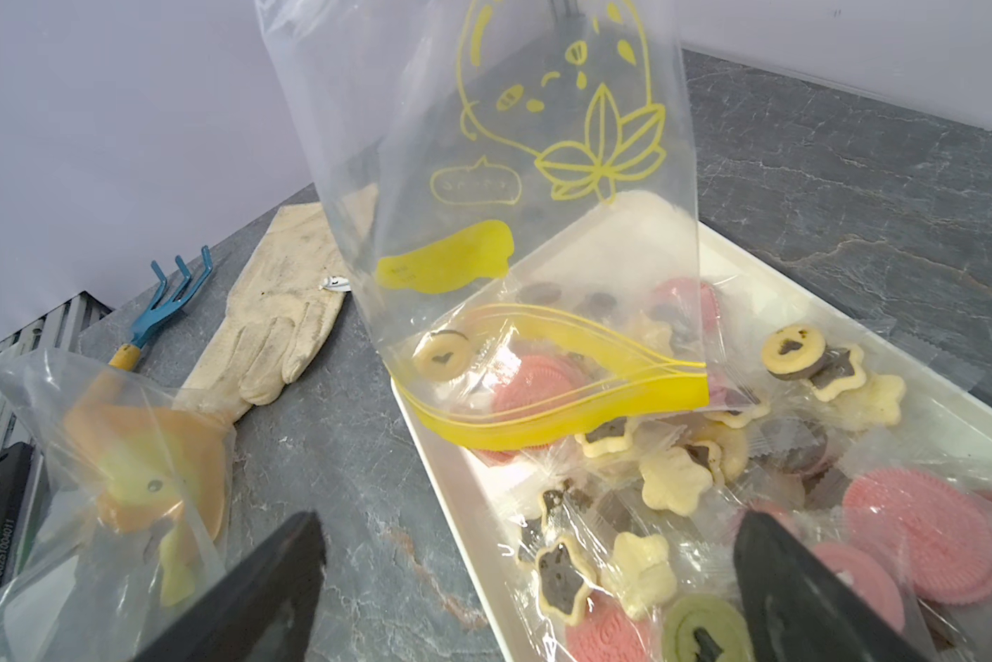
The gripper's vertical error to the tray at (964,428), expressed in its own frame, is 2.3 in down.
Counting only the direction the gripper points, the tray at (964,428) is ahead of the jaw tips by 3.7 in.
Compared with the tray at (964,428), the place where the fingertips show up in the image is lower.
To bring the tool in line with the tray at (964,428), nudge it right.
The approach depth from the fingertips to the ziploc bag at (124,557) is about 4.6 in.
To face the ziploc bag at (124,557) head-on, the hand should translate 9.4 in to the left and 7.0 in down.
